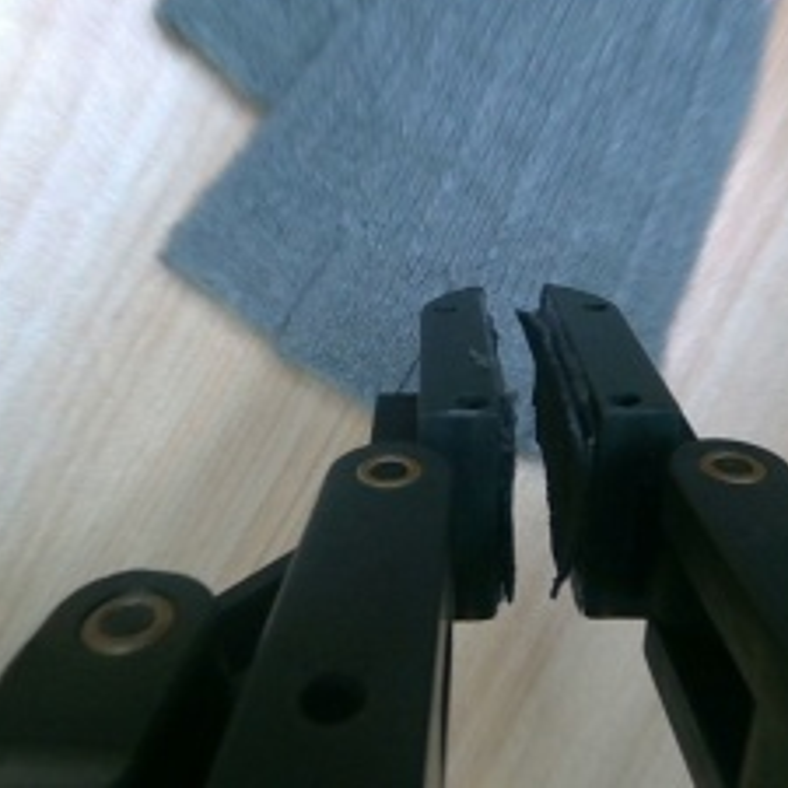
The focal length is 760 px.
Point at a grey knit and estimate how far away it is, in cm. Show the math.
Position in the image: (492, 148)
Opposite edges: (273, 105), (705, 227)
Size in the image = √((705 − 273)² + (227 − 105)²) = 449 px
Physical size ≈ 8.5 cm
Depth = focal length × physical size / size in the image = 760 × 8.5 / 449 = 14.4 cm
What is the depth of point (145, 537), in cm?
13.6
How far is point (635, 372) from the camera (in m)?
0.088
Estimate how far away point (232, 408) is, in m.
0.139
